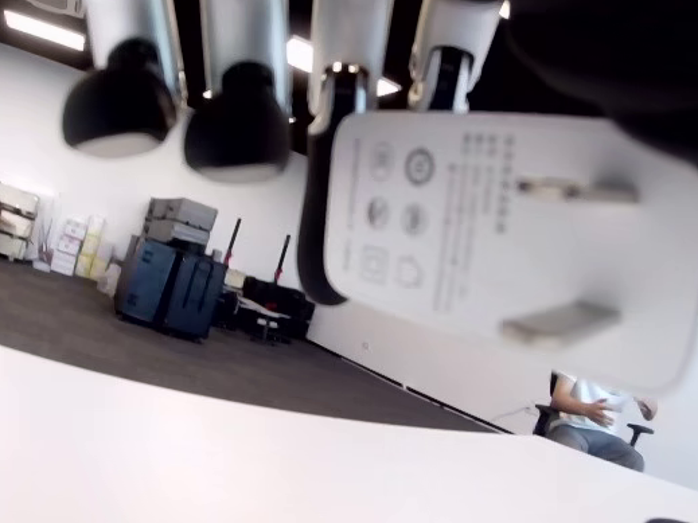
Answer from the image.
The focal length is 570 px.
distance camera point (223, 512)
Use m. 0.295 meters
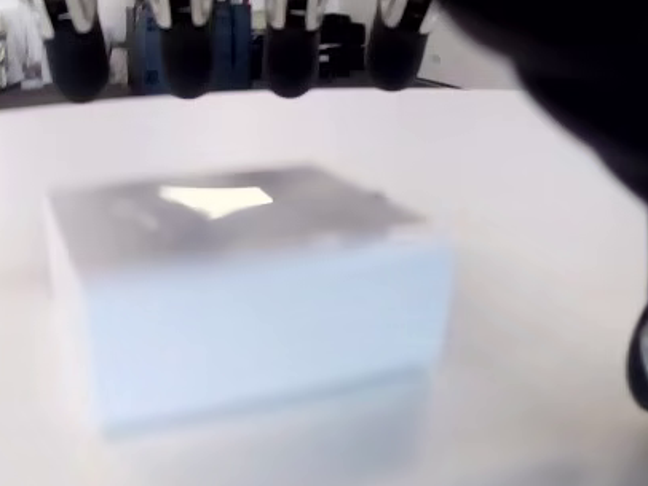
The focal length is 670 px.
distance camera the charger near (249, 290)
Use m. 0.099 meters
